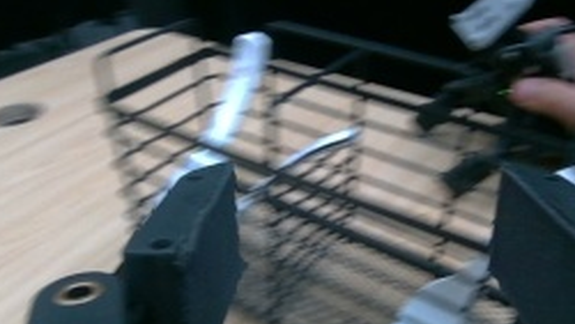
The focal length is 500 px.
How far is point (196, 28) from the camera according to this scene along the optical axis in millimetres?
1639

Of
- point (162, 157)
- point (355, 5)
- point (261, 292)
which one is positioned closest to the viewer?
point (261, 292)

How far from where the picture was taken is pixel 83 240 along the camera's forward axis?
354 millimetres

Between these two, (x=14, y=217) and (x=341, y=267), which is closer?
(x=341, y=267)

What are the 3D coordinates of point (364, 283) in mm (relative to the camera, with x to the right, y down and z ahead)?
(50, 79, 314)

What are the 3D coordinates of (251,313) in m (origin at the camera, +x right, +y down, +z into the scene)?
(-0.021, 0.091, 0.294)

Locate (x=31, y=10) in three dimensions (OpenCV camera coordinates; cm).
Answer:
(-108.8, -64.2, 225.8)

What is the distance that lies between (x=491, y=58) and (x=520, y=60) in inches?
0.84

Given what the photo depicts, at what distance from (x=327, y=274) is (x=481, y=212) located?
0.462 feet

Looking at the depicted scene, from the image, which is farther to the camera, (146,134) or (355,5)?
(355,5)

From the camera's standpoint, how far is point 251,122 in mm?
493

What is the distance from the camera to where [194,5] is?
5.246 ft

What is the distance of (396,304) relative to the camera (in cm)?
29.8

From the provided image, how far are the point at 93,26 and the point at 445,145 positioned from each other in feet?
7.783

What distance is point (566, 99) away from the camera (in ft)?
1.094

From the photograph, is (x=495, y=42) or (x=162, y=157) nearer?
(x=495, y=42)

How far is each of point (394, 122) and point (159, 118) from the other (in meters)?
0.228

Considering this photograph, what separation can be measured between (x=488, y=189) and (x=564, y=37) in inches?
4.99

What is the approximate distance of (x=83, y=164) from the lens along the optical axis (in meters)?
0.435

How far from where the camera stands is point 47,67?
23.76 inches

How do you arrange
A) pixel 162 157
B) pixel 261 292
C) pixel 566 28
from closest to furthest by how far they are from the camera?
1. pixel 261 292
2. pixel 566 28
3. pixel 162 157

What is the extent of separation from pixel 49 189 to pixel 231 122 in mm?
207

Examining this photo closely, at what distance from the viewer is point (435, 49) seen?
3.369 ft
